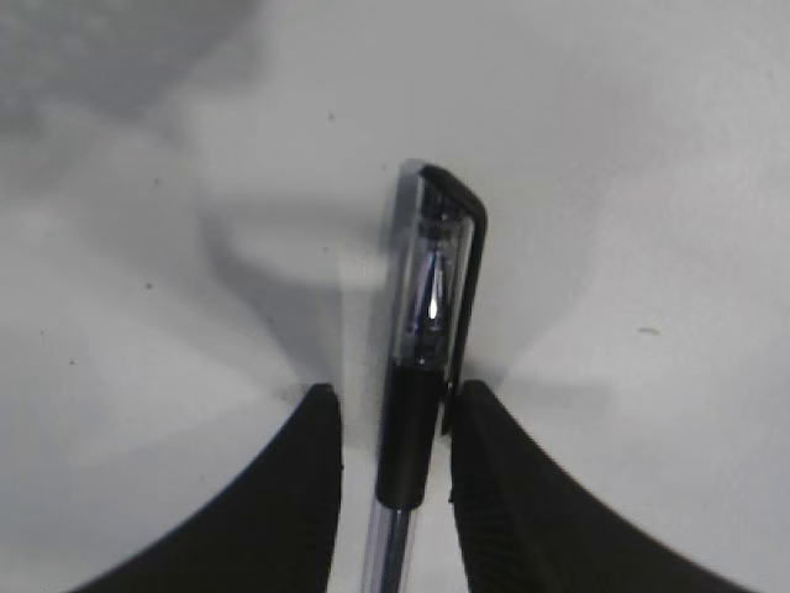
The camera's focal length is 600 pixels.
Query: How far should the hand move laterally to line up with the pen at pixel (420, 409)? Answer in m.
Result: 0.005 m to the right.
